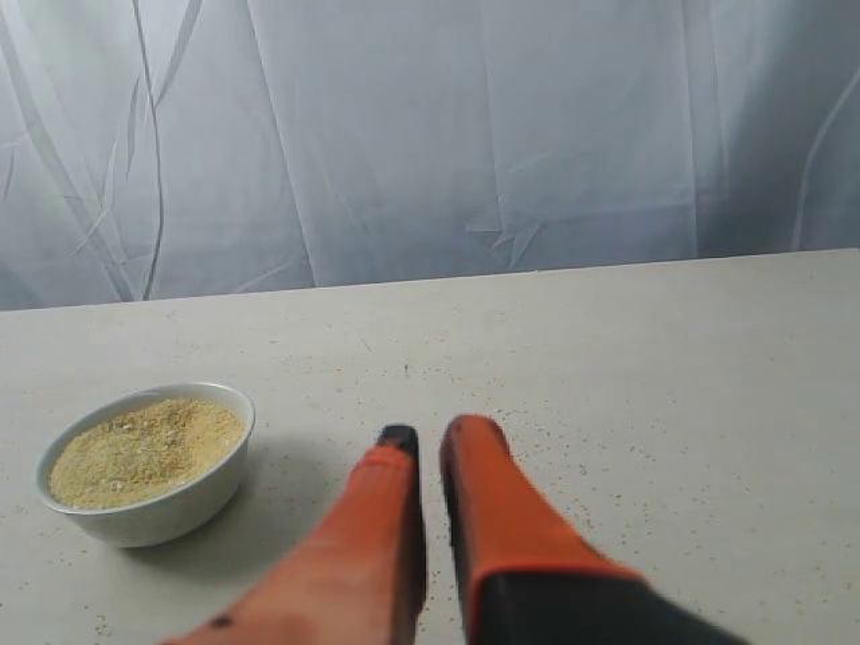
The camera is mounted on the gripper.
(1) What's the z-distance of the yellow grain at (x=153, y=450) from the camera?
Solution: 42.3 cm
